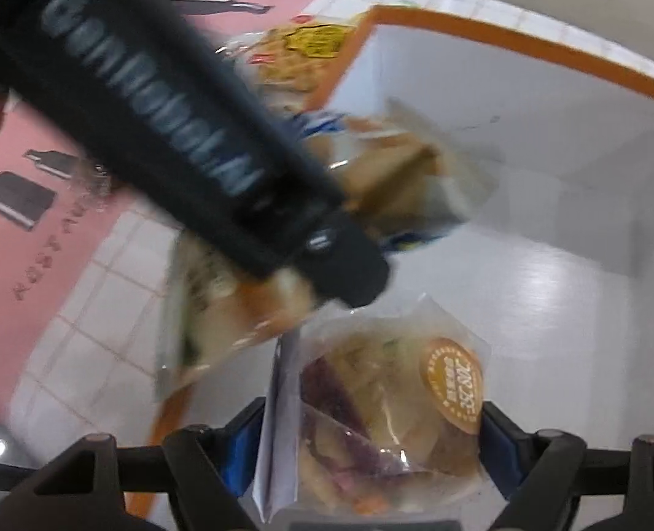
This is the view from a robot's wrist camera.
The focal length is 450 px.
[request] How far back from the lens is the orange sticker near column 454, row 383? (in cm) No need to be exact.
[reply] 11 centimetres
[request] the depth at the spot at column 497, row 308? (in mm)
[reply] 271 millimetres
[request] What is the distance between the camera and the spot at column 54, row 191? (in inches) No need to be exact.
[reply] 14 inches
